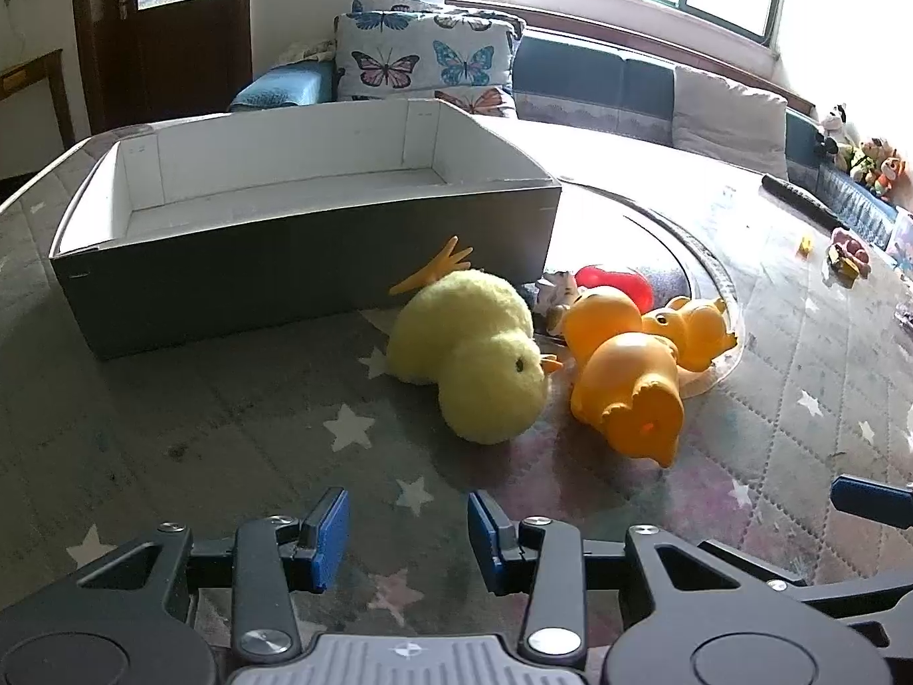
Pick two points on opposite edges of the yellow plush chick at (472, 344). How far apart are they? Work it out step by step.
True size ≈ 5.2 cm
Endpoints: (437, 383), (518, 295)
Apparent size = √((518 − 437)² + (383 − 295)²) = 120 px
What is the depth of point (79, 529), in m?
0.17
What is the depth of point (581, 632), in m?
0.06
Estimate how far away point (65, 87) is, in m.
1.58
